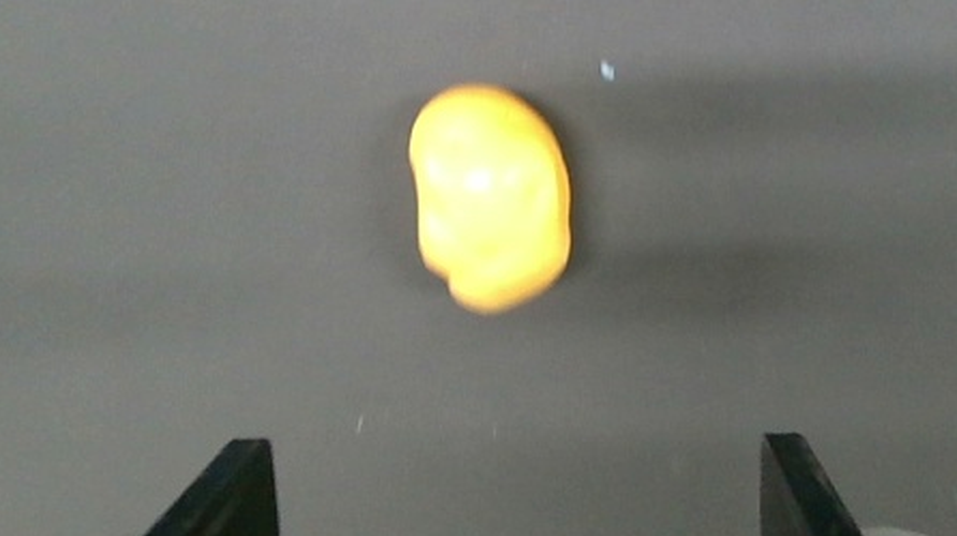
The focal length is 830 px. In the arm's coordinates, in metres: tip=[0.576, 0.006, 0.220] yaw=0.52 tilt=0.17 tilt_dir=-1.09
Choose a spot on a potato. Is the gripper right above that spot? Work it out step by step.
Potato: pixel (492, 198)
Spot straight below the gripper: (550, 214)
Gap right in the picture ≈ -0.023 m
Gap up in the picture ≈ 0.008 m
Picture right, in the arm's axes = (cos(yaw), sin(yaw)) = (cos(0.52), sin(0.52)) = (0.868, 0.497)
Picture up, in the arm's axes = (-sin(yaw), cos(yaw)) = (-0.497, 0.868)
Move = gap right × picture right + gap up × picture up = -0.023 × (0.868, 0.497) + 0.008 × (-0.497, 0.868) = (-0.024, -0.004) m
New position = tip + move = (0.576, 0.006) + (-0.024, -0.004) = (0.552, 0.002) m
Length of the move = √((-0.024)² + (-0.004)²) = 0.024 m
Lined up (within 0.02 m)? 0.024 ≥ 0.02, so no
